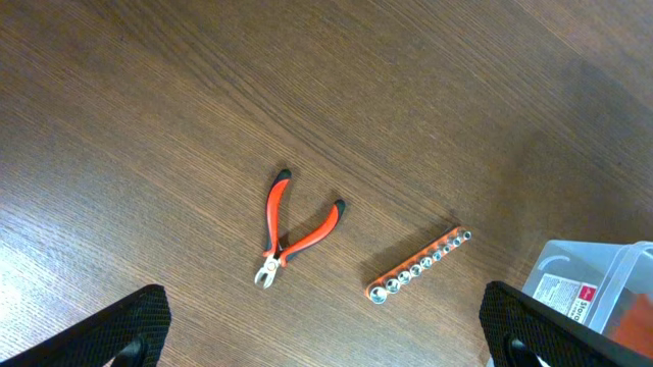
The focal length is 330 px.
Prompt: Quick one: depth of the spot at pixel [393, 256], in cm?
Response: 33.3

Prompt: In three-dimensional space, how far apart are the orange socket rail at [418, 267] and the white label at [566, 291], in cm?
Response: 13.3

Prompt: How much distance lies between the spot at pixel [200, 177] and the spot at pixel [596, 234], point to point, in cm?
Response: 43.5

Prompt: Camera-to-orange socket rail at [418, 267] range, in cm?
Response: 32.5

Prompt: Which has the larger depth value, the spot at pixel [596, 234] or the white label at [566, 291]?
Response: spot at pixel [596, 234]

